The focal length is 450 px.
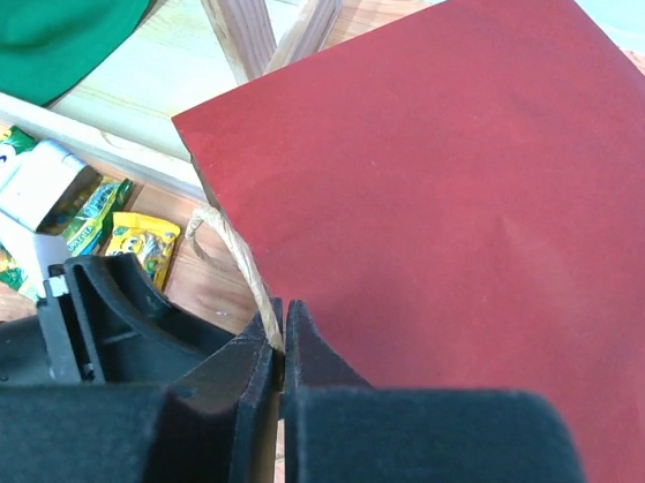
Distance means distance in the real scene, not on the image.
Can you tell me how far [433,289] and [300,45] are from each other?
27.8 centimetres

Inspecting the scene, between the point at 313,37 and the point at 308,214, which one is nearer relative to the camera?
the point at 308,214

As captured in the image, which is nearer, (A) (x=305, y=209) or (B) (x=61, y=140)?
(A) (x=305, y=209)

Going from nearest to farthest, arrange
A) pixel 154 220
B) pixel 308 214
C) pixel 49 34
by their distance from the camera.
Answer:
pixel 308 214 → pixel 154 220 → pixel 49 34

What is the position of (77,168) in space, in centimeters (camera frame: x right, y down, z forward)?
(-21.8, -6.5, 39.0)

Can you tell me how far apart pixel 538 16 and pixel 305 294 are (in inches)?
8.91

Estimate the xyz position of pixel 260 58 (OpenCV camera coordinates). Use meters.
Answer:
(-0.051, -0.148, 0.363)

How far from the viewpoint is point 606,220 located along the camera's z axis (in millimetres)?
216

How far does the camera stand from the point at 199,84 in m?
0.434

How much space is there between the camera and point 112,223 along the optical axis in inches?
15.57

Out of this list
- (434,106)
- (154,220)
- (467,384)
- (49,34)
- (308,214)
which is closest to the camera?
(467,384)

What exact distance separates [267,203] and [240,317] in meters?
0.187

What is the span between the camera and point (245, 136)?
0.742ft

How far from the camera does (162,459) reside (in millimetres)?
33

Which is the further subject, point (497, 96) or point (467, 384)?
point (497, 96)

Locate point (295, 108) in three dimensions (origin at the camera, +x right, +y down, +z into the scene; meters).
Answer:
(-0.014, -0.069, 0.235)

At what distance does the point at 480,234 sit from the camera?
20.9 centimetres

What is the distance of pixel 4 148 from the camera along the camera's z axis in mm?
405

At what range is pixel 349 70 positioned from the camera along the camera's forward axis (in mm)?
247

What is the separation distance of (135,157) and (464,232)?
27.6 centimetres

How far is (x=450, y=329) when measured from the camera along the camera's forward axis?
0.190m

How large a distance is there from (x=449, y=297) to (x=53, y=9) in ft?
1.547

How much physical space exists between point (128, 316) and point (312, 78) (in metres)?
0.154
